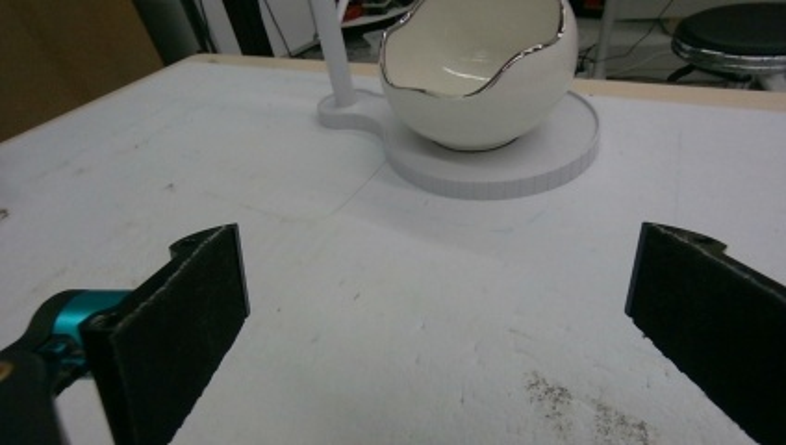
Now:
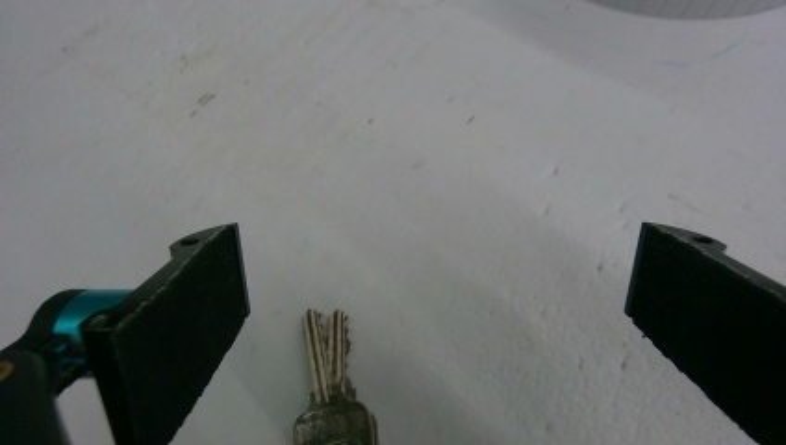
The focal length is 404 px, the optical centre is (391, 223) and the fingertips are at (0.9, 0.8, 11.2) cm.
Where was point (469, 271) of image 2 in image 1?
[356, 423]
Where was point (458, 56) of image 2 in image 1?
[348, 249]
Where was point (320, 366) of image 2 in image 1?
out of view
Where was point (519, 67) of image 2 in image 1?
[393, 250]
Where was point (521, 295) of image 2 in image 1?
[399, 437]
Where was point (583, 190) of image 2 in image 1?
[444, 337]
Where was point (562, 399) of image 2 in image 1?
out of view
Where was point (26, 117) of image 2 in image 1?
out of view
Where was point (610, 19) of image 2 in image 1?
[456, 206]
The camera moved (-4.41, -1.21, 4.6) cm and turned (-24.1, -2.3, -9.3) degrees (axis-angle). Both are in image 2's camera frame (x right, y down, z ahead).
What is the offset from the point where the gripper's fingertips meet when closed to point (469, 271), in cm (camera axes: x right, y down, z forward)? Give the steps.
Same point in image 1: (356, 423)
Lens distortion: small
With the camera's turn undone = (356, 423) rotated by (24.1, 2.3, 9.3) degrees = (360, 233)
Shift in x = 360 - 469 = -109 px
Pixels from centre = 360 - 391 = -31 px
Depth = (focal length * move right - pixels from centre * move ahead) / shift = (404 * (-4.41) - (-31) * 4.6) / (-109) = (-1781.64 - (-142.6)) / (-109) = -1639.04 / (-109) = 15.0 cm
Right of the camera = (x - centre x) * depth / focal length = (469 - 391) * 15.0 / 404 = 2.9 cm
Down from the camera = (y - centre y) * depth / focal length = (271 - 223) * 15.0 / 404 = 1.8 cm
From the fingertips = (right, down, depth) - fingertips = (2.9, 1.8, 15.0) - (0.9, 0.8, 11.2) = (2.0, 1.0, 3.8) cm
Between the fingers? no
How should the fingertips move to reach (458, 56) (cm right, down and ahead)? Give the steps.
Same point in image 1: (348, 249)
Lens distortion: small
With the camera's turn undone = (348, 249) rotated by (24.1, 2.3, 9.3) degrees = (373, 67)
Shift in x = 373 - 458 = -85 px
Pixels from centre = 373 - 391 = -18 px
Depth = (focal length * move right - pixels from centre * move ahead) / shift = (404 * (-4.41) - (-18) * 4.6) / (-85) = (-1781.64 - (-82.8)) / (-85) = -1698.84 / (-85) = 20.0 cm
Right of the camera = (x - centre x) * depth / focal length = (458 - 391) * 20.0 / 404 = 3.3 cm
Down from the camera = (y - centre y) * depth / focal length = (56 - 223) * 20.0 / 404 = -8.3 cm
From the fingertips = (right, down, depth) - fingertips = (3.3, -8.3, 20.0) - (0.9, 0.8, 11.2) = (2.4, -9.1, 8.8) cm
Between the fingers? no
